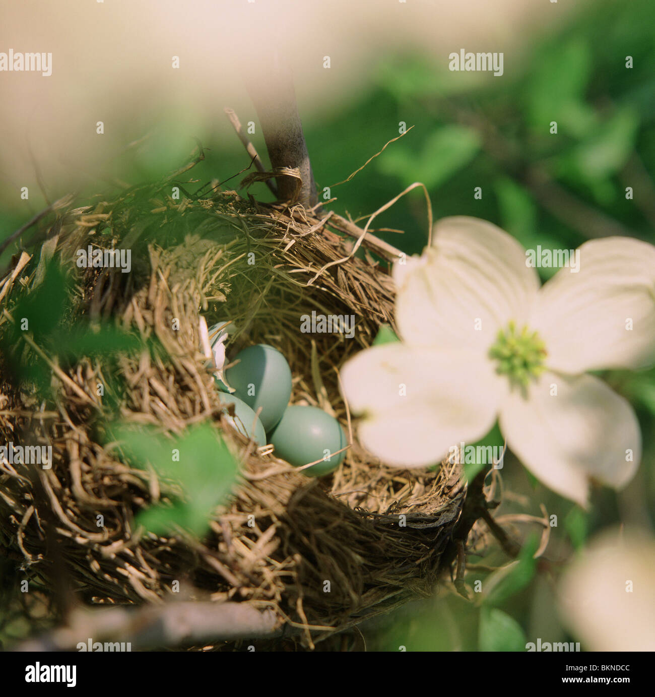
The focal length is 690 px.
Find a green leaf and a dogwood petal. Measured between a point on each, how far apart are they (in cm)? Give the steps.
Green leaf: pixel (184, 468), depth ≈ 20.2 cm
Dogwood petal: pixel (420, 400), depth ≈ 18.6 cm
Difference in the image plane ≈ 7.0 cm
Depth difference = 20.2 - 18.6 = 1.6 cm
Total distance = √(difference in the image plane² + depth difference²) = √(7.0² + 1.6²) = 7.2 cm
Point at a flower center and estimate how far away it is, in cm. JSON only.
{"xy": [518, 355], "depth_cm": 19.2}
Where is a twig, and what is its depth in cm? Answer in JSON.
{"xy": [161, 626], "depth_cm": 19.5}
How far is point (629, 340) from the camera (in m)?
0.193
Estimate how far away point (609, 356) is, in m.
0.192
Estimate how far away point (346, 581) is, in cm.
29.2
